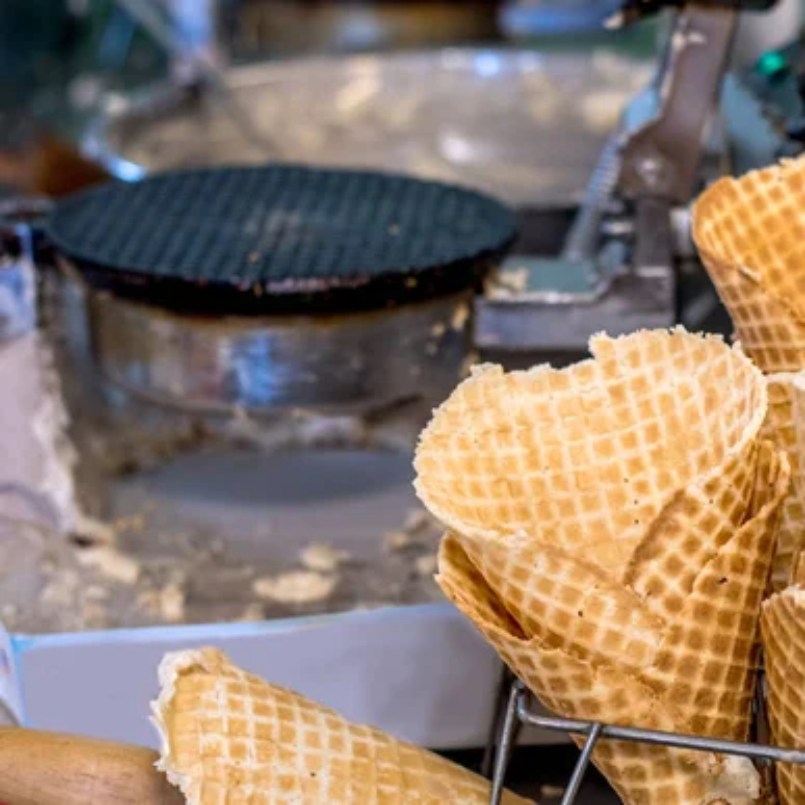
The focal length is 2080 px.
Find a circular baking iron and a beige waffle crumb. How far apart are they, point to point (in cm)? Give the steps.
Circular baking iron: pixel (281, 240), depth: about 81.5 cm
Beige waffle crumb: pixel (296, 587), depth: about 78.6 cm
Gap across the image: about 13.4 cm
Depth gap = 81.5 - 78.6 = 2.9 cm
Distance = sqrt(gap across the image^2 + depth gap^2) = sqrt(13.4^2 + 2.9^2) = 13.7 cm
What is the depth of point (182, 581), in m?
0.788
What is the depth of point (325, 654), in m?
0.703
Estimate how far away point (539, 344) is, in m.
0.811
